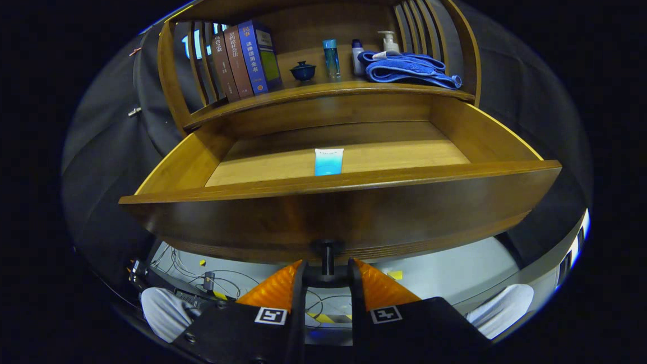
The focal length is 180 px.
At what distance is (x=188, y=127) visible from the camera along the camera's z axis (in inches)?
10.13

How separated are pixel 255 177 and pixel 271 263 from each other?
7.37 inches

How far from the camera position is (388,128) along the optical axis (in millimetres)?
355

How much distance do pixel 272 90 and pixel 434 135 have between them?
0.37m

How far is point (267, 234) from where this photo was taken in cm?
12.9

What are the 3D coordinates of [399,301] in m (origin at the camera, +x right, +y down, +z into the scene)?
(0.038, 0.069, 0.068)

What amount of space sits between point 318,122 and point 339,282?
1.208ft

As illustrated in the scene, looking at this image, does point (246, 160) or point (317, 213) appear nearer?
point (317, 213)

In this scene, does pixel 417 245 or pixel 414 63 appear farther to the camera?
pixel 414 63

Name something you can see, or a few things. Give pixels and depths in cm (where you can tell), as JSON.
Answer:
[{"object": "tube", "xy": [328, 161], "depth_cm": 29.3}, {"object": "square black-and-white marker", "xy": [271, 315], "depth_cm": 5.7}, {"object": "drawer", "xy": [336, 203], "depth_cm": 10.7}, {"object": "blue book", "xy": [259, 54]}, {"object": "worktop", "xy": [325, 91], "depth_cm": 23.1}]

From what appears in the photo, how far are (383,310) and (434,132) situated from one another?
1.262 ft

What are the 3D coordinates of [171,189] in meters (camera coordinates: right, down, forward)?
(-0.234, 0.010, 0.210)

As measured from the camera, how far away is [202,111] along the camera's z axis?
0.994ft

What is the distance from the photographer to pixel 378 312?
0.06 meters

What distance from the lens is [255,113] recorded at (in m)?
0.37

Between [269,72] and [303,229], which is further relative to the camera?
[269,72]

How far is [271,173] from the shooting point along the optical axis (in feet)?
0.97

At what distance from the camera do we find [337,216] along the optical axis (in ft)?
0.37
